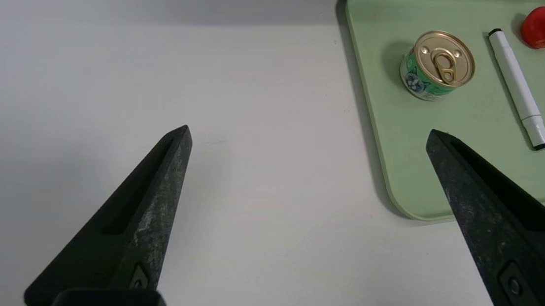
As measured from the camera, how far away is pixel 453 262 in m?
0.280

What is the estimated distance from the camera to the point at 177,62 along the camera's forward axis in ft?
0.999

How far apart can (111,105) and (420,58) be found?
290 millimetres

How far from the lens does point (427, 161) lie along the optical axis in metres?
0.308

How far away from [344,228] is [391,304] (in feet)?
0.237

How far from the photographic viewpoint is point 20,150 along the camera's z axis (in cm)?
25.7

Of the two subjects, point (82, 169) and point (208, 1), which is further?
point (208, 1)

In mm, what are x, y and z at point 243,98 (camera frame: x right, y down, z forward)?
(-27, -52, 302)

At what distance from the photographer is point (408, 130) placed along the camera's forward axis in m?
0.316

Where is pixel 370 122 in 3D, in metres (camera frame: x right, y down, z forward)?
(0.098, -0.030, 0.315)

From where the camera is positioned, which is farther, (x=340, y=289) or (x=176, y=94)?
(x=176, y=94)

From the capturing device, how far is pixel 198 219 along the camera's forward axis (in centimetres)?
26.0

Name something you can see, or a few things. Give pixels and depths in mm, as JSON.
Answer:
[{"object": "tin can", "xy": [437, 65], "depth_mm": 305}, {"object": "white marker pen", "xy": [516, 88], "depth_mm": 343}]

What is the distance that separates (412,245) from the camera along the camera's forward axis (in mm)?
280

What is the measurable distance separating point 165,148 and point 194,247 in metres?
0.164

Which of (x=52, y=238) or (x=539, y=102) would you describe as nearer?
(x=52, y=238)

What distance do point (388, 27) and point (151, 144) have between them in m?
0.286

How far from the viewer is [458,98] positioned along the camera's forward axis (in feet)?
1.113
